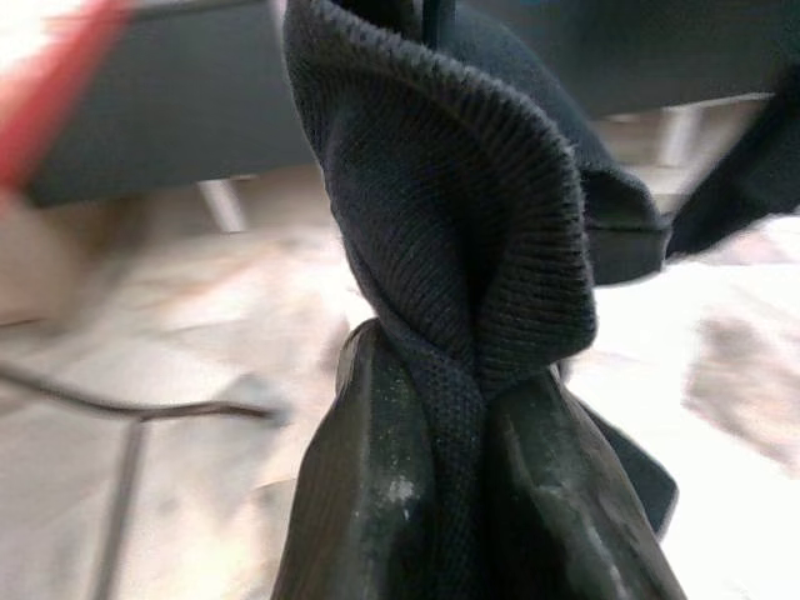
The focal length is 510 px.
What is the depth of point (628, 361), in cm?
90.2
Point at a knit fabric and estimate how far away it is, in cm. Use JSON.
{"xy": [454, 181], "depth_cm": 6.5}
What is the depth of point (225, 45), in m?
0.84
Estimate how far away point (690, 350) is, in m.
0.91
